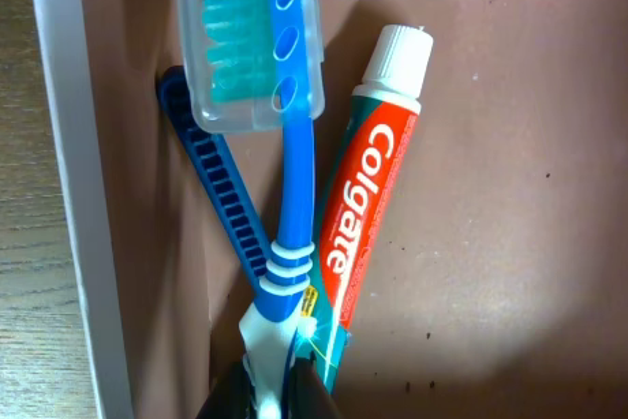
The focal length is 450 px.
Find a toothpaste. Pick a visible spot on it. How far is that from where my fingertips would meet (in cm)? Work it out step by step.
Where the fingertips would meet: at (269, 382), depth ≈ 9.5 cm
Toothpaste: at (387, 108), depth ≈ 13.3 cm
Forward = object depth − fingertip depth = 13.3 − 9.5 = 3.8 cm
Right of the fingertips ≈ 3.5 cm
Down from the fingertips ≈ -6.9 cm
Total distance = √(forward² + right² + down²) = √(3.8² + 3.5² + (-6.9)²) = 8.6 cm
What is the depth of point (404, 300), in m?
0.170
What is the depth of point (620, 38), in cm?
14.2
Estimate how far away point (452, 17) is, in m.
0.143
